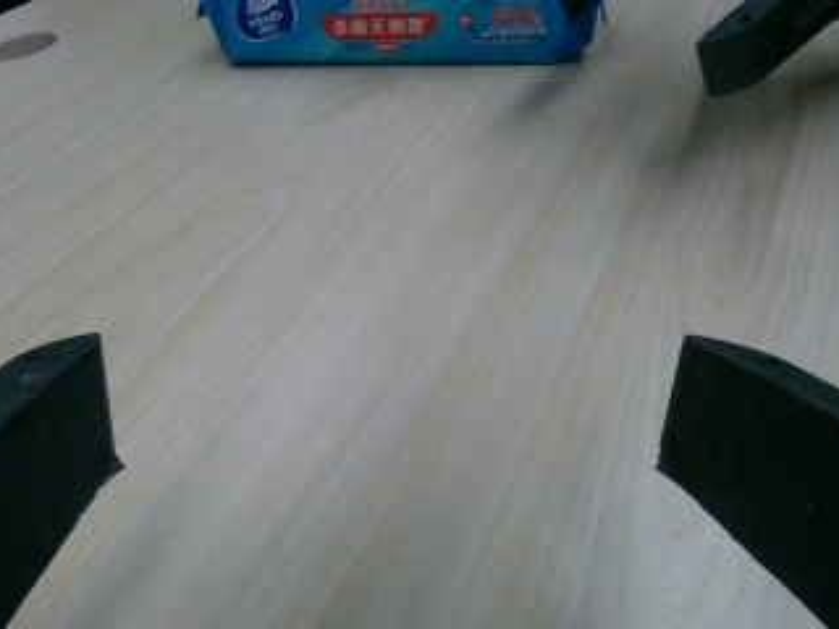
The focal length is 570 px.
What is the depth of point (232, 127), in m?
0.29
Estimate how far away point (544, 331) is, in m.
0.18
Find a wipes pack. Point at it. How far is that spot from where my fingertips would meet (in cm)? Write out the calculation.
Where the fingertips would meet: pixel (384, 352), depth ≈ 11.4 cm
Wipes pack: pixel (271, 32), depth ≈ 30.9 cm
Forward = object depth - fingertip depth = 30.9 - 11.4 = 19.5 cm
Right of the fingertips ≈ -4.5 cm
Down from the fingertips ≈ -16.1 cm
Straight-line distance = sqrt(forward^2 + right^2 + down^2) = sqrt(19.5^2 + (-4.5)^2 + (-16.1)^2) = 25.7 cm
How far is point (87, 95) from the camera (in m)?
0.33
